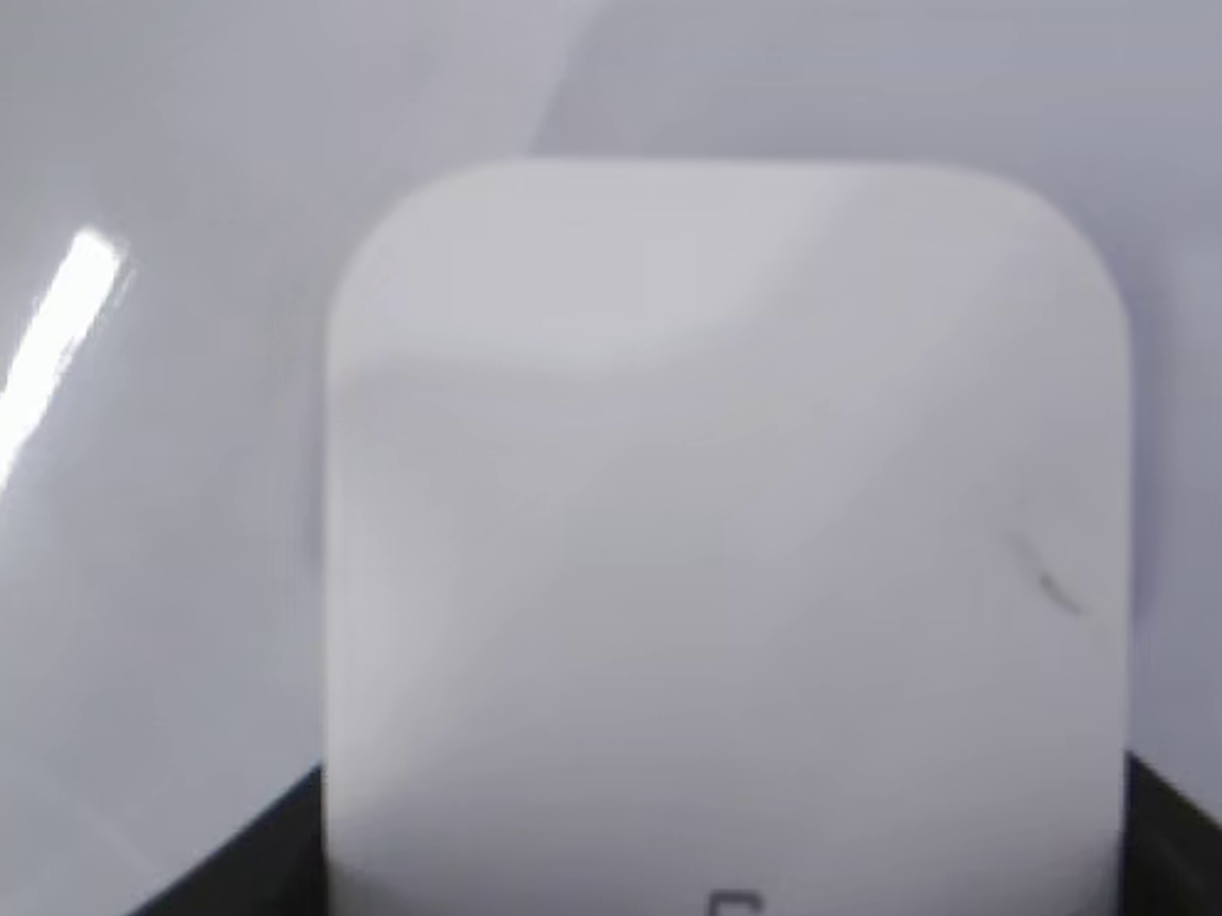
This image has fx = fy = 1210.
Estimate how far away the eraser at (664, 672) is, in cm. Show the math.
Physical size ≈ 6.0 cm
Opposite edges: (327, 672), (1126, 672)
Apparent size = 1126 - 327 = 799 px
Depth = focal length × physical size / apparent size = 1210 × 6.0 / 799 = 9.1 cm
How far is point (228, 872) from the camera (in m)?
0.089
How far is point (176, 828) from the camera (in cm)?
13.5
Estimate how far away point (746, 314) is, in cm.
8.8
